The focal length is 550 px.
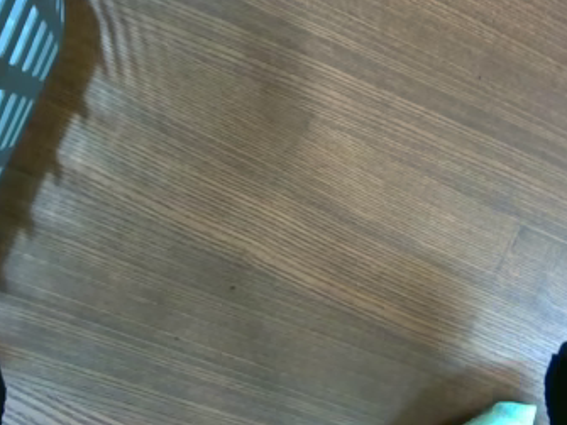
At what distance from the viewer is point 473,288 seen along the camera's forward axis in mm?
371

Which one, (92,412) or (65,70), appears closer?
(65,70)

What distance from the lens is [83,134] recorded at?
320mm

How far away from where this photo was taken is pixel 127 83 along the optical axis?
1.053 feet

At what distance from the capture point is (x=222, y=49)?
328 mm

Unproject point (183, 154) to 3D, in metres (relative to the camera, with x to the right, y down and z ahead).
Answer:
(-0.060, -0.035, 0.331)

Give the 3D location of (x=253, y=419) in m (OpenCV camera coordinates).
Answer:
(-0.019, 0.130, 0.354)

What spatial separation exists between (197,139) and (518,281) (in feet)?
0.771

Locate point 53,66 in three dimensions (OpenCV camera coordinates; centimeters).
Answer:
(-13.4, -8.5, 31.2)

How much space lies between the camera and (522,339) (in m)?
0.382

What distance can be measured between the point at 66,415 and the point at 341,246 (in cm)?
19.5

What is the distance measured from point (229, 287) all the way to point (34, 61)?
0.562 ft

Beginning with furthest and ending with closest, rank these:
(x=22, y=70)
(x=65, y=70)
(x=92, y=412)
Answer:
(x=92, y=412), (x=65, y=70), (x=22, y=70)

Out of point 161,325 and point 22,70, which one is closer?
point 22,70

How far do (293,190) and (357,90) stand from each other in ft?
0.247

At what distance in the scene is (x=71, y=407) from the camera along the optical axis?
335 mm

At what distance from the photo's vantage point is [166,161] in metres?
0.329

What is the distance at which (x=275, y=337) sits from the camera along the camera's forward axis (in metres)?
0.352

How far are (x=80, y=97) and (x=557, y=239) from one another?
32.5 cm

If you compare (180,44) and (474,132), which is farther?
(474,132)

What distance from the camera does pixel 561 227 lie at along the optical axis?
1.241 ft

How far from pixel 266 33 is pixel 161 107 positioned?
0.079m

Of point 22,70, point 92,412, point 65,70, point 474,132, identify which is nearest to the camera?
point 22,70
